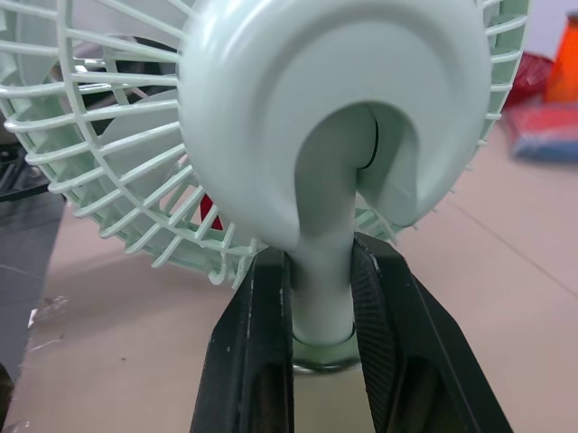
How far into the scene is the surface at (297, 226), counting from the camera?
0.062 metres.

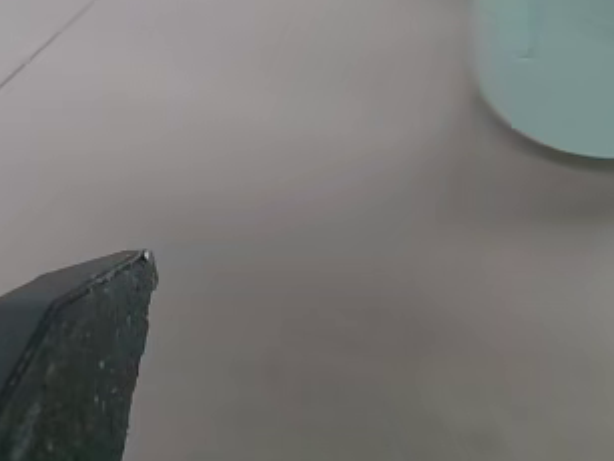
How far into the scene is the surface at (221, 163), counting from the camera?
0.244 metres.

